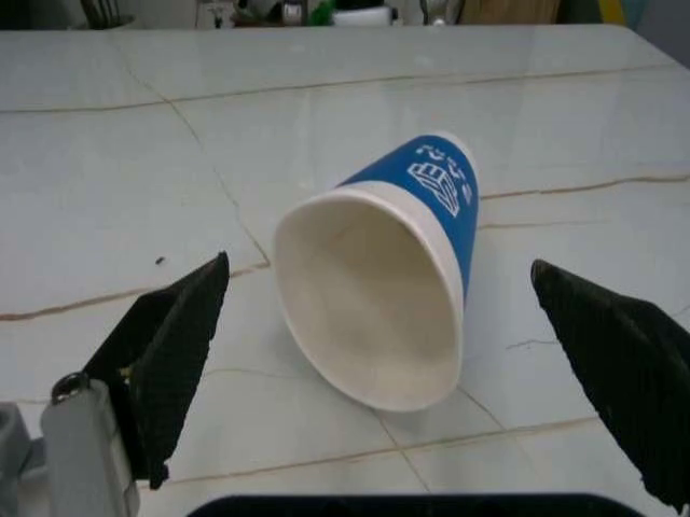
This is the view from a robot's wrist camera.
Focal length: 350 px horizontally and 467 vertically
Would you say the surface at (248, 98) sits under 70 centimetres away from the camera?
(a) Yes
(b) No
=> a
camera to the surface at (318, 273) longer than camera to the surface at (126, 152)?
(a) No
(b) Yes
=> a
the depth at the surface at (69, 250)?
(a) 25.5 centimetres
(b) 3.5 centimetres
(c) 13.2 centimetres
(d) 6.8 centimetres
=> a
